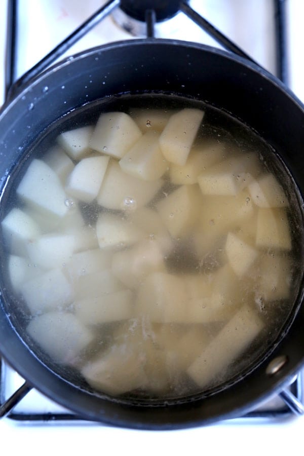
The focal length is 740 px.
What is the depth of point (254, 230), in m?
0.50
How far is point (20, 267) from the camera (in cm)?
48.9
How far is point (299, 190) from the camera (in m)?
0.51
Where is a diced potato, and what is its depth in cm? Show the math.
Position in the image: (231, 345)
Endpoints: (195, 381), (256, 312)
Size in the image = sqrt((256 - 195)^2 + (381 - 312)^2) = 92 px
Actual size: about 6.0 cm
Distance = focal length * actual size / size in the image = 740 * 6.0 / 92 = 48.3 cm
